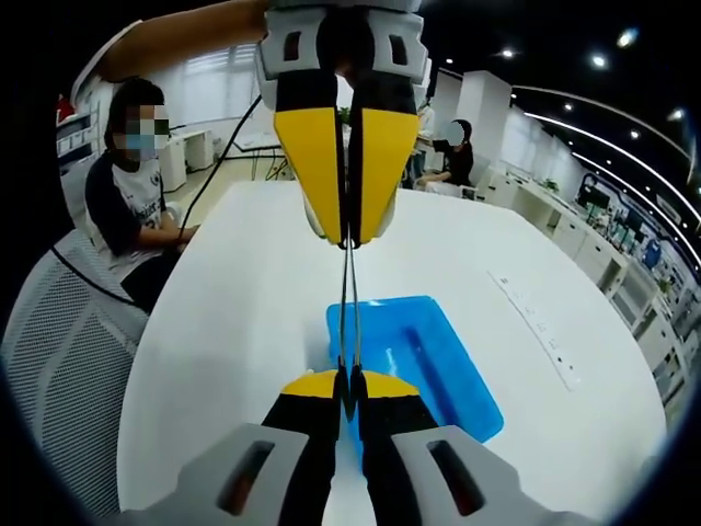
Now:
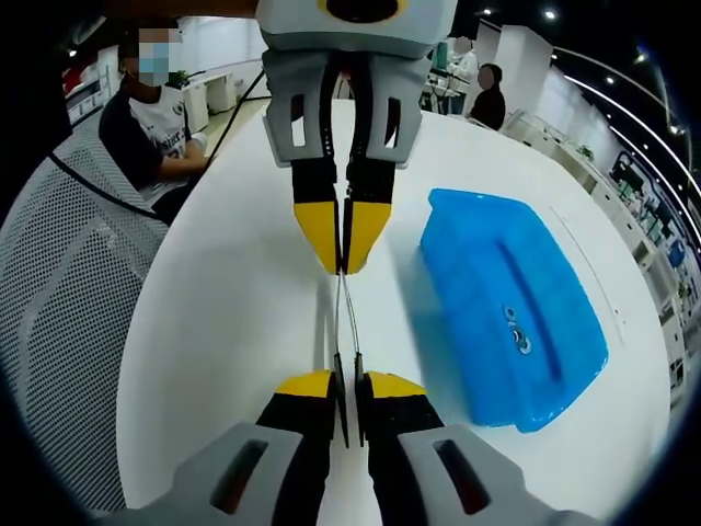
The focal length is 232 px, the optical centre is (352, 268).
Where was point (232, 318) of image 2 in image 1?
[196, 394]
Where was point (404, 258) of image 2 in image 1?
[316, 354]
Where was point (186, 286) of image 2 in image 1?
[165, 368]
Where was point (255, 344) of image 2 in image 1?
[211, 412]
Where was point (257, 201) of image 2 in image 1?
[213, 303]
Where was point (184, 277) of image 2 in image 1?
[163, 362]
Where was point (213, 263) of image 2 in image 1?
[182, 354]
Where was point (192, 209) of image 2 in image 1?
[165, 304]
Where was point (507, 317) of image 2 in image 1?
hidden
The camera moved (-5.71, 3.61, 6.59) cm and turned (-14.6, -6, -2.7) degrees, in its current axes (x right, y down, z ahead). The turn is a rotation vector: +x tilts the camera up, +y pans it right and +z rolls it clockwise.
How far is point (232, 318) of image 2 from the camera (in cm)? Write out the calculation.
Same point in image 1: (196, 394)
Lens distortion: too large to triangulate
Depth ≈ 13.6 cm
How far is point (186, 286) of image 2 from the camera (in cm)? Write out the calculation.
Same point in image 1: (165, 368)
Lens distortion: too large to triangulate
Depth ≈ 14.4 cm
